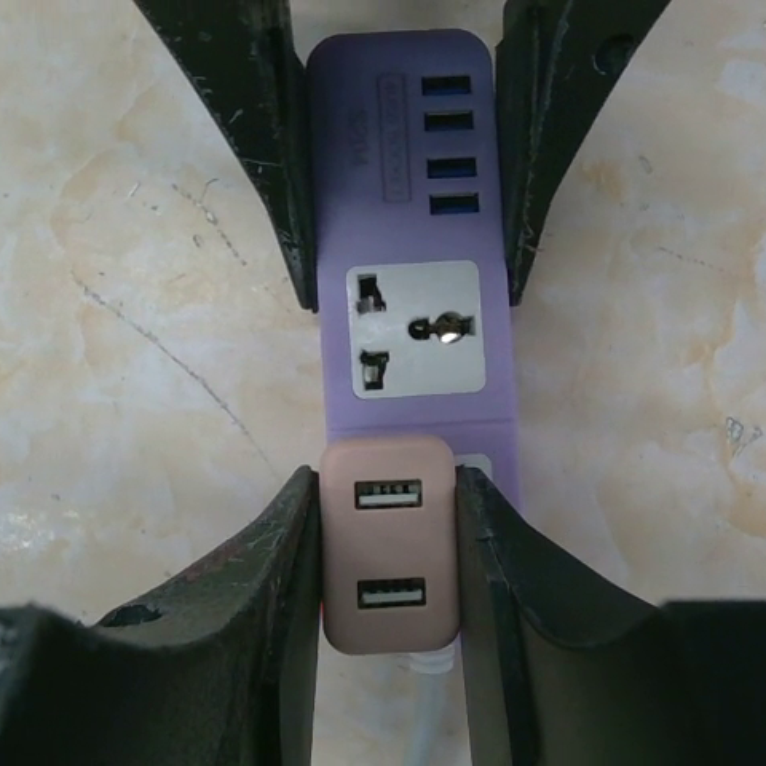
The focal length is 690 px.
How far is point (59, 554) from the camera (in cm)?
20.1
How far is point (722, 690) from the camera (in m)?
0.032
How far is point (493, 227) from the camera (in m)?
0.176
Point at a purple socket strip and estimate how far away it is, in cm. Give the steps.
Position in the image: (399, 83)
Opposite edges: (319, 276), (503, 266)
Span in pixels = sqrt((503 - 319)^2 + (276 - 266)^2) = 184 px
True span: about 4.7 cm
Depth = focal length * true span / span in pixels = 690 * 4.7 / 184 = 17.6 cm
